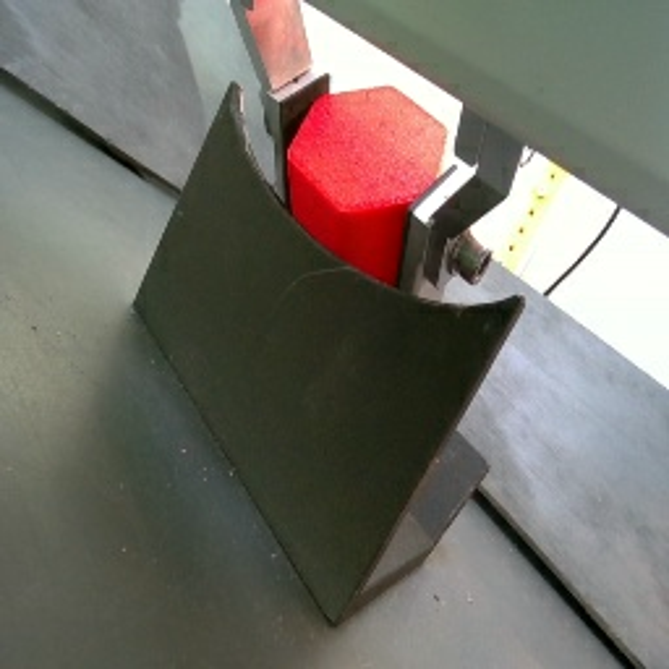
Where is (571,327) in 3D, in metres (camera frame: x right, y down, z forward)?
(0.235, -0.007, 0.390)

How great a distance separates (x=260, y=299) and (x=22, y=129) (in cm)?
20.1

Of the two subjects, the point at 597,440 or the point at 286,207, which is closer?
the point at 286,207

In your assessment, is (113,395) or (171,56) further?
(171,56)

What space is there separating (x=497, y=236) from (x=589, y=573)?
36.1 cm

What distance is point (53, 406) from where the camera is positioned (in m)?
0.093

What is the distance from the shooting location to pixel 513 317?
92 millimetres

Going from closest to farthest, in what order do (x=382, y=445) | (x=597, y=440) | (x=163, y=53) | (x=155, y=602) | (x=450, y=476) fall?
(x=155, y=602) < (x=382, y=445) < (x=450, y=476) < (x=597, y=440) < (x=163, y=53)

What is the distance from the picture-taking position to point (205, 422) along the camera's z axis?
0.133 m

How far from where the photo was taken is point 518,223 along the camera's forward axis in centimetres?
49.8

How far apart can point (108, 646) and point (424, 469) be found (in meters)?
0.068

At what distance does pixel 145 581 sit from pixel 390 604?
7.8cm

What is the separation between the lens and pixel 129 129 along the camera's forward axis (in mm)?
340

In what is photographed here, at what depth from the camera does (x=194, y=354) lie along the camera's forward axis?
0.140 meters

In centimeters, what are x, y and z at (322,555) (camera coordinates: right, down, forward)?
(-0.1, 4.3, 10.7)

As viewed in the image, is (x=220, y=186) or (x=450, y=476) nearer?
(x=220, y=186)

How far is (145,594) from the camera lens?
74mm

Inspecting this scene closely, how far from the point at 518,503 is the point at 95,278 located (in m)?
0.283

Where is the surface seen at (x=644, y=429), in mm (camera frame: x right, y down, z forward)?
(258, 56, 329)

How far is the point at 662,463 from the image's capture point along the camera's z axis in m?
0.313

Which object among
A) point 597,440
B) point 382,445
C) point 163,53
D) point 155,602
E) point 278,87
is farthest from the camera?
point 163,53

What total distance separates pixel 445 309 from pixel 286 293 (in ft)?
0.158

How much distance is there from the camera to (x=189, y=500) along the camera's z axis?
3.97 inches
